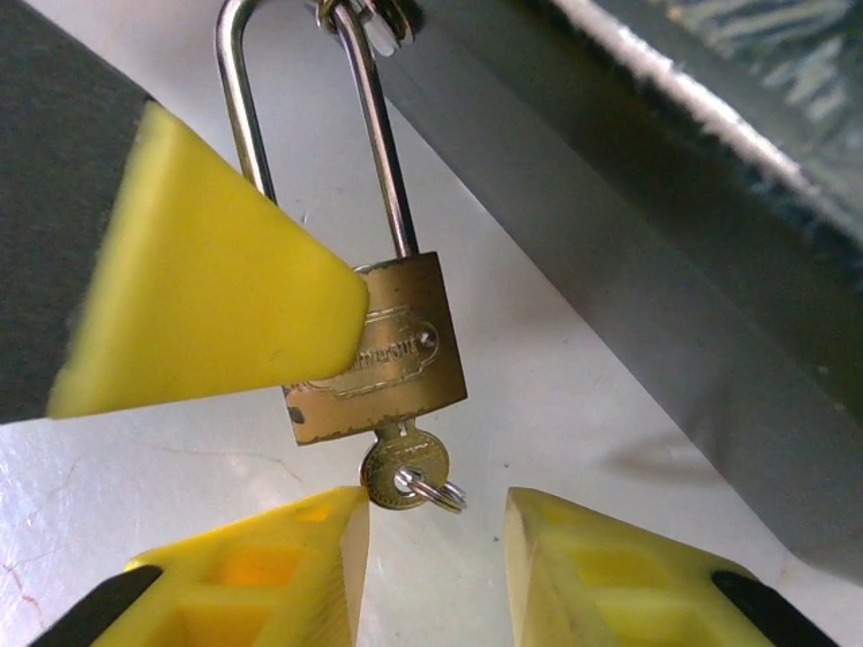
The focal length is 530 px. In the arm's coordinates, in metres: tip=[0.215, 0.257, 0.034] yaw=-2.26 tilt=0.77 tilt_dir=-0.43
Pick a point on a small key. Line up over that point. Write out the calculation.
Small key: pixel (398, 464)
Where the gripper would land: (436, 513)
Gap right in the picture ≈ -0.004 m
Gap up in the picture ≈ 0.008 m
Picture right, in the arm's axes = (cos(yaw), sin(yaw)) = (cos(-2.26), sin(-2.26)) = (-0.636, -0.772)
Picture up, in the arm's axes = (-sin(yaw), cos(yaw)) = (0.772, -0.636)
Move = gap right × picture right + gap up × picture up = -0.004 × (-0.636, -0.772) + 0.008 × (0.772, -0.636) = (0.009, -0.002) m
Goal = tip + move = (0.215, 0.257) + (0.009, -0.002) = (0.224, 0.255) m
Length of the move = √(0.009² + (-0.002)²) = 0.009 m
Lined up already (within 0.02 m)? 0.009 < 0.02, so yes
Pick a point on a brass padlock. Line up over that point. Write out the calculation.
Brass padlock: pixel (384, 344)
Where the gripper would land: (436, 513)
Gap right in the picture ≈ -0.003 m
Gap up in the picture ≈ 0.026 m
Picture right, in the arm's axes = (cos(yaw), sin(yaw)) = (cos(-2.26), sin(-2.26)) = (-0.636, -0.772)
Picture up, in the arm's axes = (-sin(yaw), cos(yaw)) = (0.772, -0.636)
Move = gap right × picture right + gap up × picture up = -0.003 × (-0.636, -0.772) + 0.026 × (0.772, -0.636) = (0.022, -0.014) m
Goal = tip + move = (0.215, 0.257) + (0.022, -0.014) = (0.237, 0.243) m
Length of the move = √(0.022² + (-0.014)²) = 0.026 m
Lined up already (within 0.02 m)? 0.026 ≥ 0.02, so no
